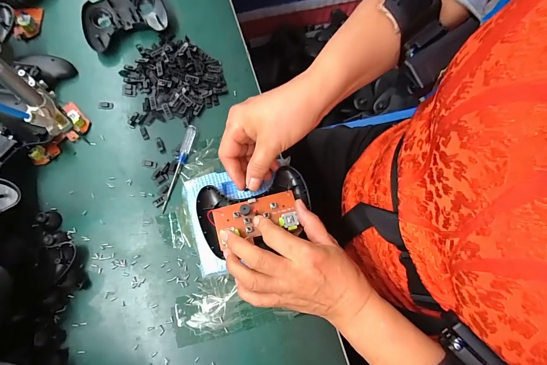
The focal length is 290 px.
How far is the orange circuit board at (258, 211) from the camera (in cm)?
31.1
